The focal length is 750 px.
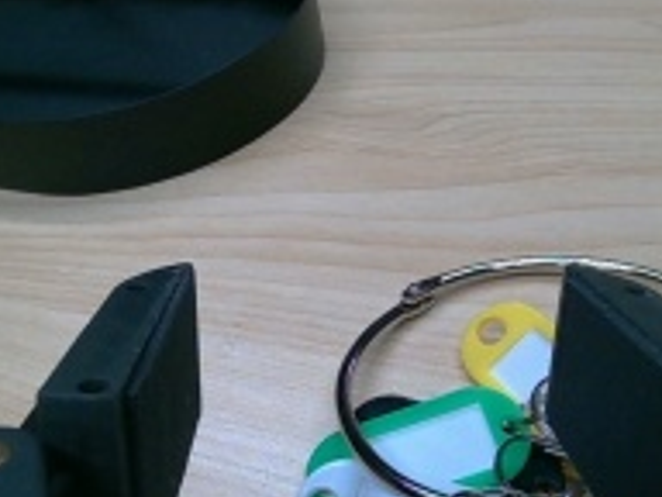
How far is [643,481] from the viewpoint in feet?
0.267

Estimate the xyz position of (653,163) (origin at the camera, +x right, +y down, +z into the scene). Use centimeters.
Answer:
(9.5, -2.5, 22.4)

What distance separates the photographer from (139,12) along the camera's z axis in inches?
14.12

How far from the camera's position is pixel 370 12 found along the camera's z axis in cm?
32.6

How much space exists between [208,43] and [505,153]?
0.148 metres

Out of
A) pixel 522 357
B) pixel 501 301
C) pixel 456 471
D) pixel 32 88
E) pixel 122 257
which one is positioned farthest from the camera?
pixel 32 88

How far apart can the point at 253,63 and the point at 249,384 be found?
11.6 cm

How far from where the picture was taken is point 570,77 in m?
0.265

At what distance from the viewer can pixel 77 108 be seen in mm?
305

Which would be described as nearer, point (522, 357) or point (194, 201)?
point (522, 357)

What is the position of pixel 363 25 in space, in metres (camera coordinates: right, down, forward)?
(0.013, -0.092, 0.317)

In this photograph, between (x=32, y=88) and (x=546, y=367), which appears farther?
(x=32, y=88)

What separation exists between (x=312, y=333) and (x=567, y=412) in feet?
0.320

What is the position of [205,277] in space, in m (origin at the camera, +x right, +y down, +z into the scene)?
(-0.036, 0.009, 0.215)

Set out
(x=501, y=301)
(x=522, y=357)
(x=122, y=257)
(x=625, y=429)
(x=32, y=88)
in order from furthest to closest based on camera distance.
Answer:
(x=32, y=88) → (x=122, y=257) → (x=501, y=301) → (x=522, y=357) → (x=625, y=429)

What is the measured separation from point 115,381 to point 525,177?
0.583ft

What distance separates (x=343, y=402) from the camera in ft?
0.522

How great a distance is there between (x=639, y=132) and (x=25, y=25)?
0.289 meters

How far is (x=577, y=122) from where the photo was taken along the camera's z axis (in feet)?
0.804

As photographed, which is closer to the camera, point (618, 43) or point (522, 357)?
point (522, 357)

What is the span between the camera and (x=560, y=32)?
0.288 m

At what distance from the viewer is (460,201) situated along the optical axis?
0.224 m
